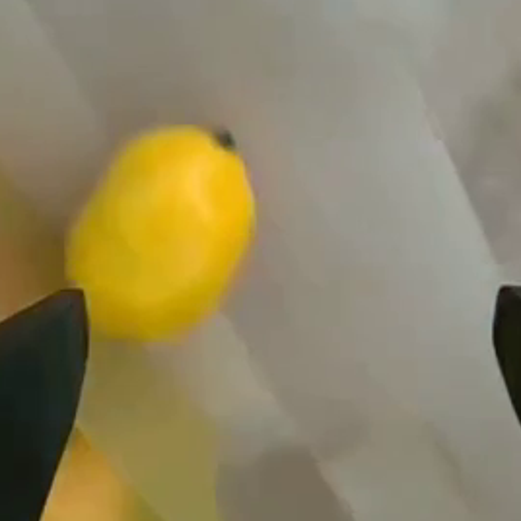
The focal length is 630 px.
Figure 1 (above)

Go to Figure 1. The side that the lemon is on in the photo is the left.
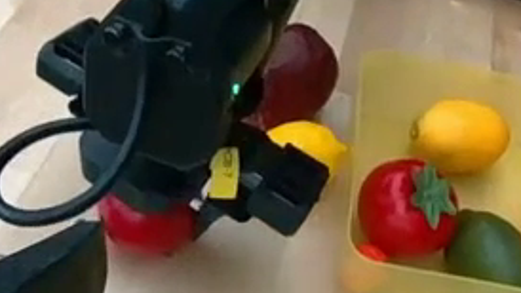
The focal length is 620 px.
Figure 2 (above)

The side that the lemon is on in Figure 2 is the right.
